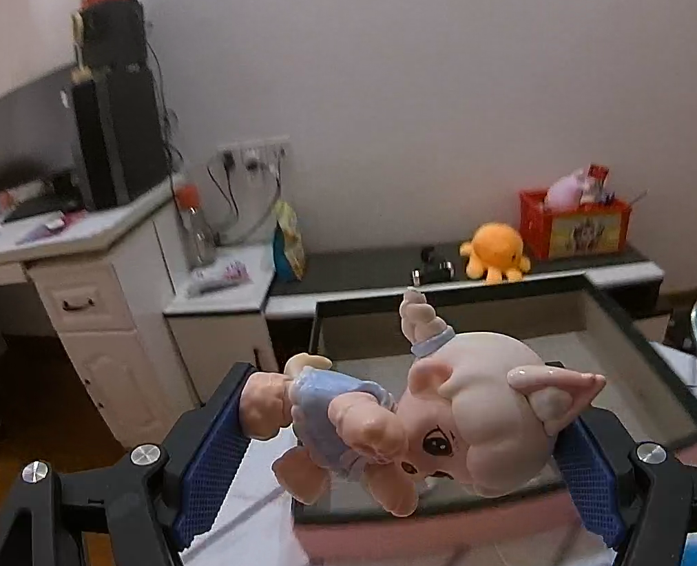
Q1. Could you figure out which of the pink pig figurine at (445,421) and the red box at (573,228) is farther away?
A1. The red box

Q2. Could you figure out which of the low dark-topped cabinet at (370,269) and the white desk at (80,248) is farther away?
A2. The low dark-topped cabinet

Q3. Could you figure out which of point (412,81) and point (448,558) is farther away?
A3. Point (412,81)

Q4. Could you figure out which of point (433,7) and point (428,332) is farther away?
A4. Point (433,7)

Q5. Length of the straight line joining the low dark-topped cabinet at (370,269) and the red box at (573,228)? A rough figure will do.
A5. 25 inches

